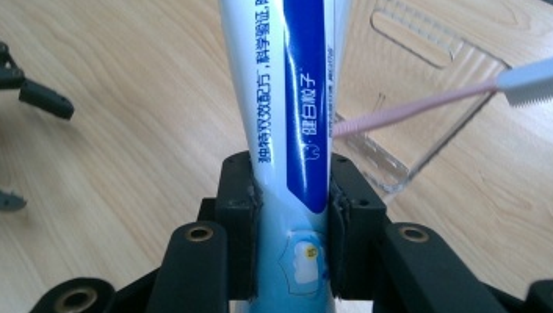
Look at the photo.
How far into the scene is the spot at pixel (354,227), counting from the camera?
7.5 cm
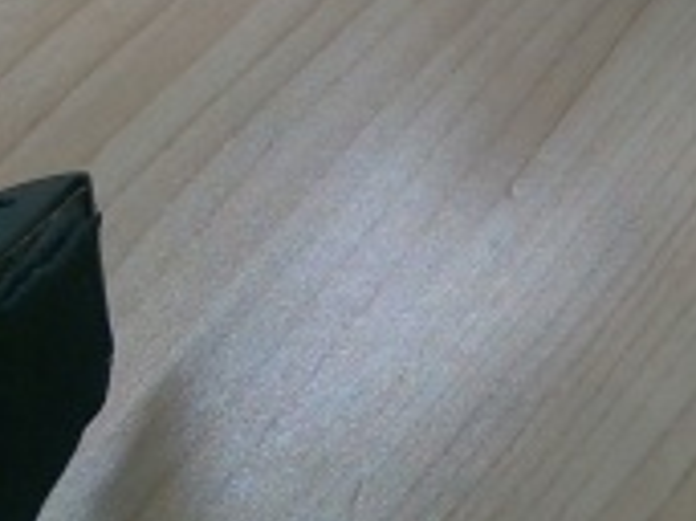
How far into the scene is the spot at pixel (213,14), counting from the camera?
14.9 cm
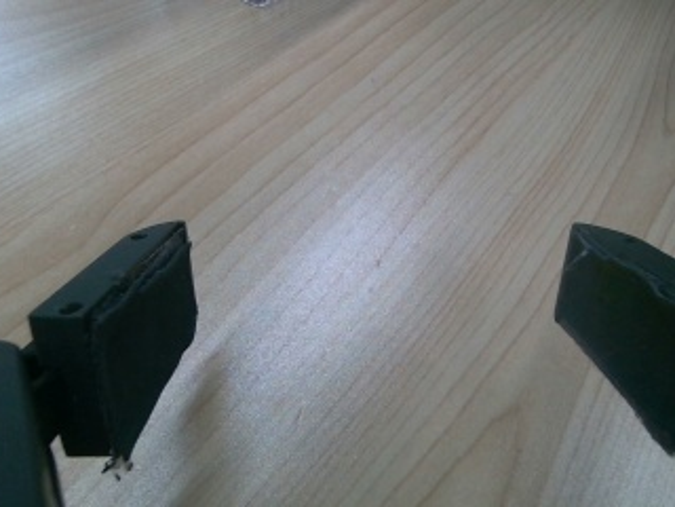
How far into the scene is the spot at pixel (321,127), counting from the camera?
16.8 cm
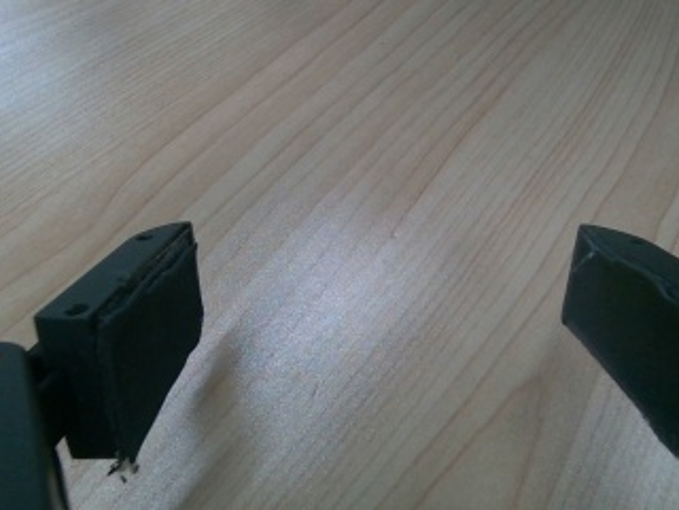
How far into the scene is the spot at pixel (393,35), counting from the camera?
17.8 cm
